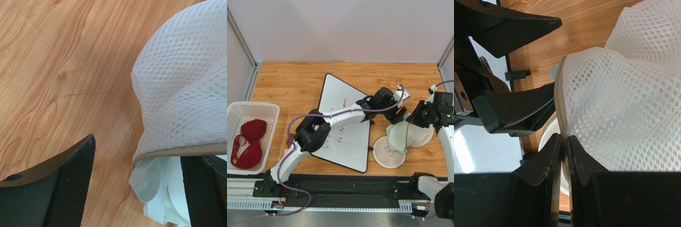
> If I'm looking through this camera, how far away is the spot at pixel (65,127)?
Approx. 22.8 cm
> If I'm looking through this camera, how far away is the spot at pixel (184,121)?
Approx. 10.6 cm
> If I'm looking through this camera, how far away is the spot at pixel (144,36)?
Approx. 25.3 cm
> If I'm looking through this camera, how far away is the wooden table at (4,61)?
Approx. 24.2 cm
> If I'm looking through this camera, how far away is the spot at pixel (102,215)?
Approx. 21.1 cm
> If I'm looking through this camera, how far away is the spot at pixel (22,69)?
Approx. 24.0 cm
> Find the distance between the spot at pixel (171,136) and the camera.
Approx. 10.9 cm
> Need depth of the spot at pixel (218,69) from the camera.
Approx. 11.7 cm
